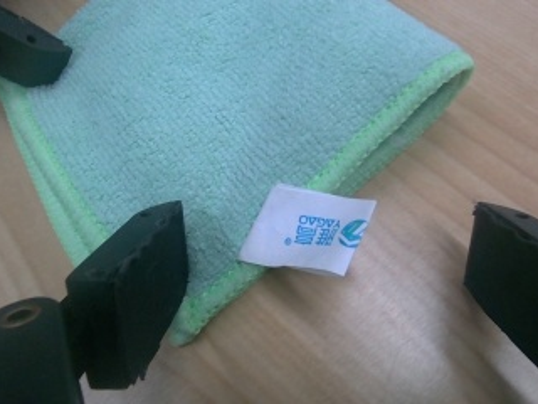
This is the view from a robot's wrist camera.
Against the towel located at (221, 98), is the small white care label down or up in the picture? down
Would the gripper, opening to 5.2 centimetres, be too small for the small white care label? no
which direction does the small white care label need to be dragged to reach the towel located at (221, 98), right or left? left
